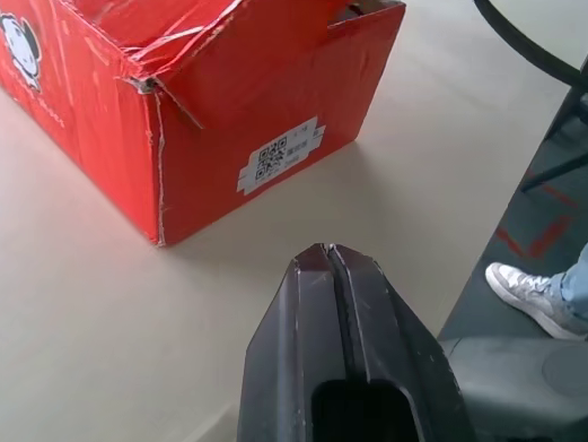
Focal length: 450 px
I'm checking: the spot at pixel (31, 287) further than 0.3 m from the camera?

No.

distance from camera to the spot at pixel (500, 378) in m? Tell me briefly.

Close to 0.354 m.

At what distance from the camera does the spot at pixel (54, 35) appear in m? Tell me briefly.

Maybe 0.133 m.

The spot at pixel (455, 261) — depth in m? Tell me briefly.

0.189 m.

